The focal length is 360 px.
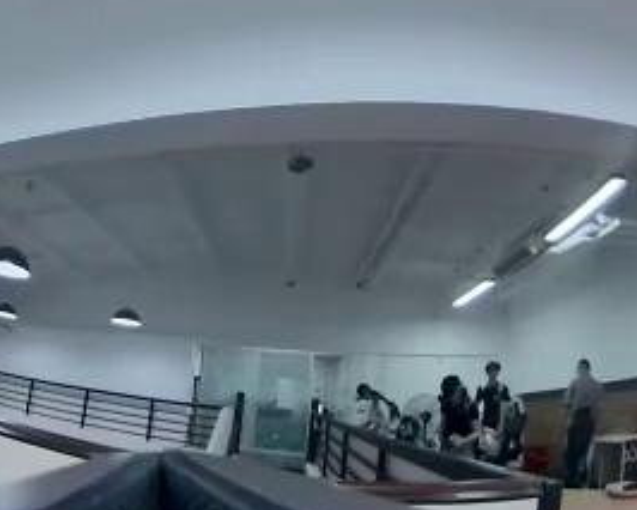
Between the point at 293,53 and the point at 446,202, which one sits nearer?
the point at 293,53

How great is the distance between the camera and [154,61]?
132.9 centimetres

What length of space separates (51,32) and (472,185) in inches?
162.56

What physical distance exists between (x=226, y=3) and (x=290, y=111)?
30.61 inches

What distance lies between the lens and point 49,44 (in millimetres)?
1427

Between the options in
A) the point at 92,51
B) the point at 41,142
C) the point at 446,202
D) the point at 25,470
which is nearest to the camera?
the point at 25,470

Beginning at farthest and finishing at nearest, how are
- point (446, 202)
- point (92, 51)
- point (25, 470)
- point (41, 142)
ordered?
point (446, 202)
point (92, 51)
point (41, 142)
point (25, 470)

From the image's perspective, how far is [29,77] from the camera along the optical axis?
51.79 inches

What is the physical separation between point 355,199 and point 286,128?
10.558 ft

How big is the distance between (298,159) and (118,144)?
1.591 m

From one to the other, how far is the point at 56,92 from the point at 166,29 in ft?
1.962

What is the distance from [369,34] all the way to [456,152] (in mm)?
2497

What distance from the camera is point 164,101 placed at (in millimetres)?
1225

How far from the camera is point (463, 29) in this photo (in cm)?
146.1

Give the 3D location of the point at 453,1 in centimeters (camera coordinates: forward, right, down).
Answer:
(154.7, 69.4, -111.3)

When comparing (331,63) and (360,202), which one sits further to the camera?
(360,202)

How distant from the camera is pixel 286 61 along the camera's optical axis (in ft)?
4.347

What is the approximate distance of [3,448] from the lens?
26.64 inches

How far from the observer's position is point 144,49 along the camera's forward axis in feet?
4.479

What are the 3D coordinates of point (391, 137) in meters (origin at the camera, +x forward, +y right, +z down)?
(1.413, 0.287, -0.434)

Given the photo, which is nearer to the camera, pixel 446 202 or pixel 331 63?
pixel 331 63

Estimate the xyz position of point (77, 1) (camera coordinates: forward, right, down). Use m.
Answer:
(1.568, -1.271, -1.584)

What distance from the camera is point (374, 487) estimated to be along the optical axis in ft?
2.872
